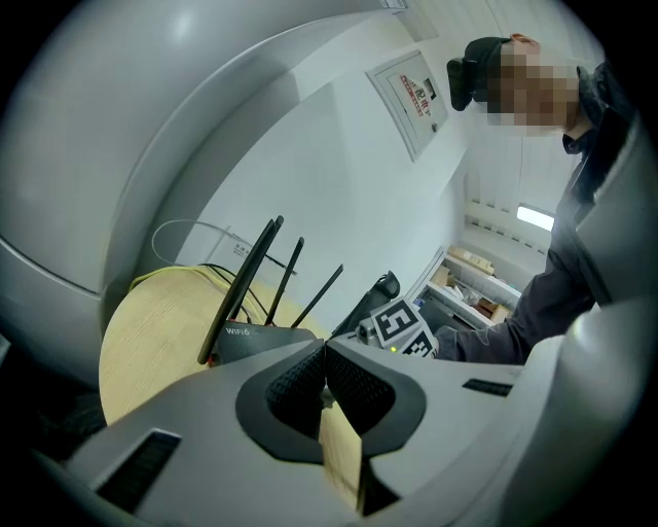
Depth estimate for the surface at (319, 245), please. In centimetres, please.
63.3 centimetres.
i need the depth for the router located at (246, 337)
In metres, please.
0.212 metres.
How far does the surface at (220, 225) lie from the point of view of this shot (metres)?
0.416 metres.
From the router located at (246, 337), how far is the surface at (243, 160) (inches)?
18.1 inches.
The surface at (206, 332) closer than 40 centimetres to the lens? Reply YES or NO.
YES.
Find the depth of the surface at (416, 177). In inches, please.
29.5 inches.
